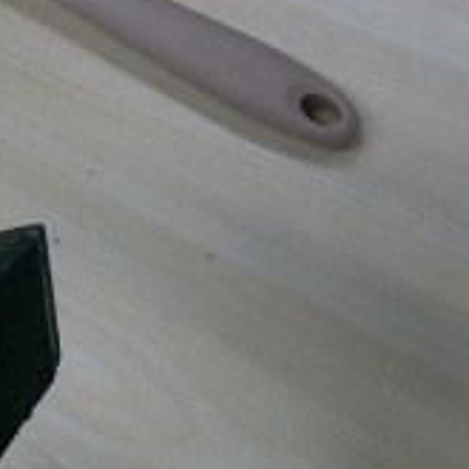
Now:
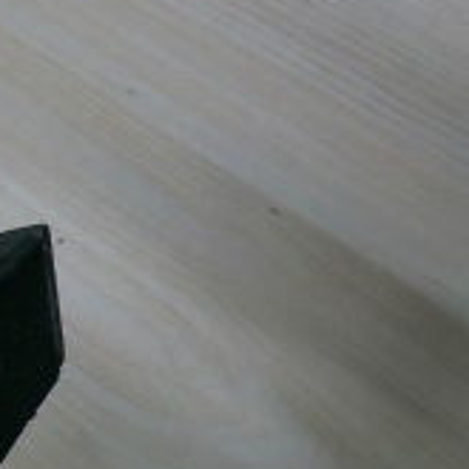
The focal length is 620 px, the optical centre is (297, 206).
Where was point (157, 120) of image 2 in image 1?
[113, 192]
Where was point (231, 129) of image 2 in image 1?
[172, 193]
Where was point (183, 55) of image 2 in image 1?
[131, 139]
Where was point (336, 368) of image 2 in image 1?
[269, 382]
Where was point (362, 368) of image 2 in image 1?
[290, 380]
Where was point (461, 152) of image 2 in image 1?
[357, 193]
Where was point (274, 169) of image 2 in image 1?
[208, 221]
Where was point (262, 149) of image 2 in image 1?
[198, 206]
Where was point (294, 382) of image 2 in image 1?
[234, 398]
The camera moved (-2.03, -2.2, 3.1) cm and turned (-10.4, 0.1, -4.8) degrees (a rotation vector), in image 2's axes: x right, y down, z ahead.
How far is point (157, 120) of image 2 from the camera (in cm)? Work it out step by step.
Match in image 1: (113, 192)
Lens distortion: small
With the camera's turn undone = (113, 192) rotated by (10.4, -0.1, 4.8) degrees = (114, 62)
Disparity in y = 62 − 120 = -58 px
Pixels from centre = 62 − 206 = -144 px
Depth = (focal length × move down − pixels from centre × move ahead) / disparity = (620 × (-2.2) − (-144) × 3.1) / (-58) = (-1364 − (-446.4)) / (-58) = -917.6 / (-58) = 15.8 cm
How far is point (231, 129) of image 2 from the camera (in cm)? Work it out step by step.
Match in image 1: (172, 193)
Lens distortion: small
With the camera's turn undone = (172, 193) rotated by (10.4, -0.1, 4.8) degrees = (174, 68)
Disparity in y = 68 − 129 = -61 px
Pixels from centre = 68 − 206 = -138 px
Depth = (focal length × move down − pixels from centre × move ahead) / disparity = (620 × (-2.2) − (-138) × 3.1) / (-61) = (-1364 − (-427.8)) / (-61) = -936.2 / (-61) = 15.3 cm
